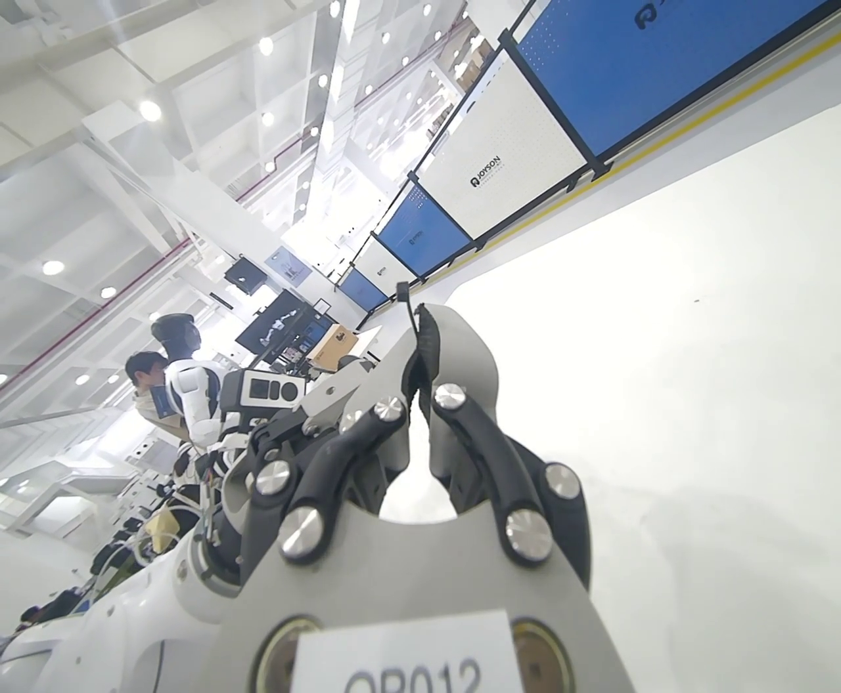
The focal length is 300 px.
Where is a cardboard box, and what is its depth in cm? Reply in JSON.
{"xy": [340, 340], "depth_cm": 170.0}
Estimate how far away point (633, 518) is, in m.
0.184
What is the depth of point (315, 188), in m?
5.225
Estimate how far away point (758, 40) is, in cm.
125.8
